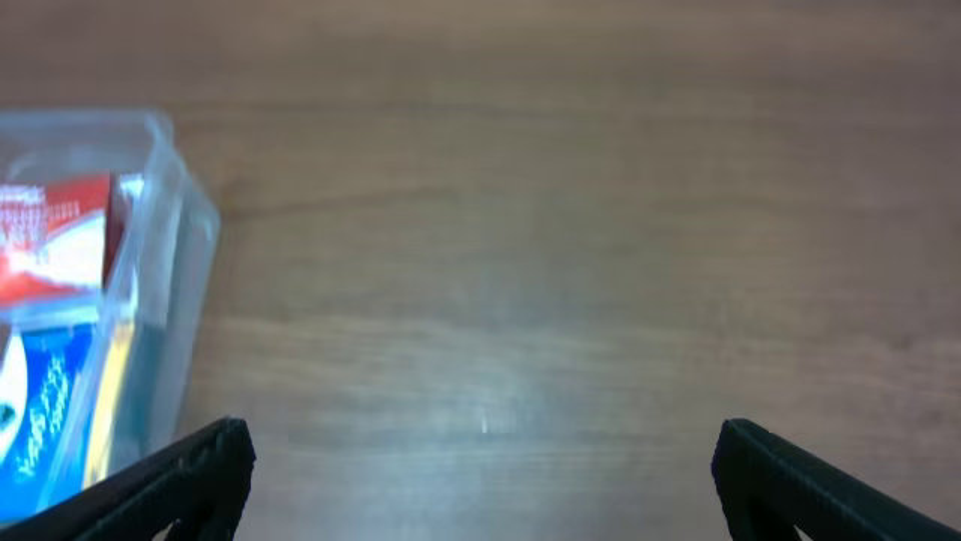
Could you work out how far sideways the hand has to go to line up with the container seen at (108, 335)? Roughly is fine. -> Left by 0.24 m.
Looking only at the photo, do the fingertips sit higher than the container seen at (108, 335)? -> No.
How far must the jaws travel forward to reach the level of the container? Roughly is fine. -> 0.19 m.
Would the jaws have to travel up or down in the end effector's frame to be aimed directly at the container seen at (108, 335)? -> Down.
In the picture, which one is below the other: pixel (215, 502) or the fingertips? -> Pixel (215, 502).
